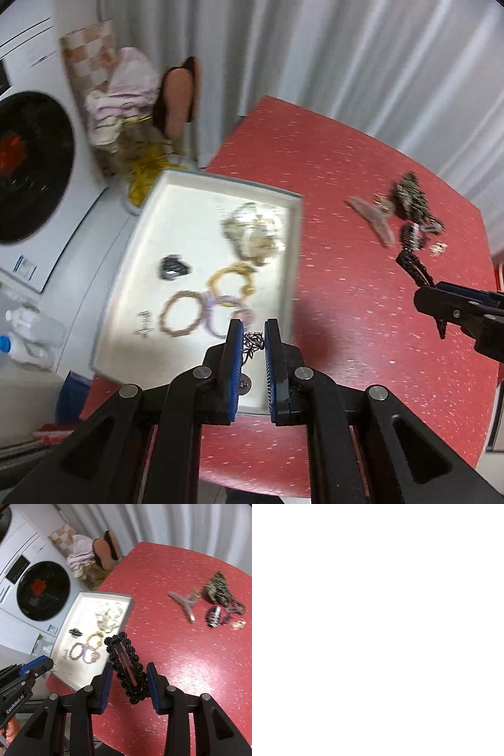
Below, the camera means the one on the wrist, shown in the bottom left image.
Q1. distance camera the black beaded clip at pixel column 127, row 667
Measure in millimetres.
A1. That's 115 mm.

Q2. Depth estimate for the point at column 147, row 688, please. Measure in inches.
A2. Somewhere near 4.2 in.

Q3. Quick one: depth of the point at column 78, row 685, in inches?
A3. 11.7 in.

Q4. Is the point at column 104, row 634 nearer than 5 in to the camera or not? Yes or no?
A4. no

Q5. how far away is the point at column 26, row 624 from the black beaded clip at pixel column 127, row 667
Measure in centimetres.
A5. ~100.1 cm

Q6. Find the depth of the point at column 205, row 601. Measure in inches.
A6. 10.9 in or so.

